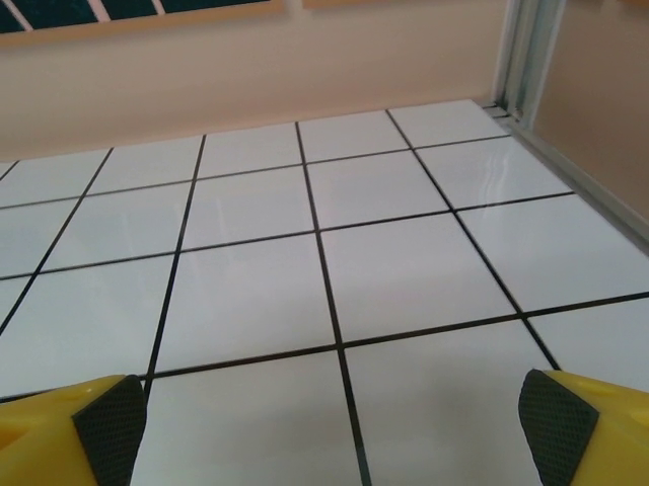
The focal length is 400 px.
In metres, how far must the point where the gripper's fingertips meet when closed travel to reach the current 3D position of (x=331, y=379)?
0.110

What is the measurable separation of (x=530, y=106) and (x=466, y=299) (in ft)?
1.054

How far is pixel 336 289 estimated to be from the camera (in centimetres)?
24.5

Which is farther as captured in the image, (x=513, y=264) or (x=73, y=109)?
(x=73, y=109)

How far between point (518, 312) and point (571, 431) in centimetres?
15.7

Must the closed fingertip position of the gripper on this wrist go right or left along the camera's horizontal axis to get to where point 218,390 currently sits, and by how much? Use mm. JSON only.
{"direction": "left", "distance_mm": 55}

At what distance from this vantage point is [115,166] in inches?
15.48

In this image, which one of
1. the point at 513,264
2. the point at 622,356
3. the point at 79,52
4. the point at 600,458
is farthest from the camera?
the point at 79,52

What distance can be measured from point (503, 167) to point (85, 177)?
1.255 ft

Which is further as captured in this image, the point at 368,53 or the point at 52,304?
the point at 368,53

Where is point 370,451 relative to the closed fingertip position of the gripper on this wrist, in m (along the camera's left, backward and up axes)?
(-0.018, -0.077, -0.053)

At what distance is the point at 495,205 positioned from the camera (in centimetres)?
29.8

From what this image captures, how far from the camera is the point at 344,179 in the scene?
339 millimetres

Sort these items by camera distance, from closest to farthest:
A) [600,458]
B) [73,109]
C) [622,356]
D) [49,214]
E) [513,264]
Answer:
[600,458]
[622,356]
[513,264]
[49,214]
[73,109]

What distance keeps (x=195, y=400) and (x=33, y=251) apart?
19.9cm

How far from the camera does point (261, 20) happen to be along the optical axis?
0.402 metres

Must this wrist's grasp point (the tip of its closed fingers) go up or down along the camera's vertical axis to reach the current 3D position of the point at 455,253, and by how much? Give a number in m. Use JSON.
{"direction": "up", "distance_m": 0.030}

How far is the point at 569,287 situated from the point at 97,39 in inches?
18.16

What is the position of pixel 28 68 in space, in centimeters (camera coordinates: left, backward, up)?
(29.7, -39.9, 18.0)

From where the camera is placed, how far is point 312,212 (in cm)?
30.9

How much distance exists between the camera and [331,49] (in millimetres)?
425

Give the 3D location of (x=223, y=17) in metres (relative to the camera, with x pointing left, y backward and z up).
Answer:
(0.100, -0.396, 0.229)

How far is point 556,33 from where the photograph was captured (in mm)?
405

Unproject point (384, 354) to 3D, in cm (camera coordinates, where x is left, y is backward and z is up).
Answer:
(-3.1, -20.6, -5.5)

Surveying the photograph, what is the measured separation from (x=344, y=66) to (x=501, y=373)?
1.187 ft

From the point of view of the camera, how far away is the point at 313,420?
18.3cm

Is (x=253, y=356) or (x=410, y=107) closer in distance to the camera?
(x=253, y=356)
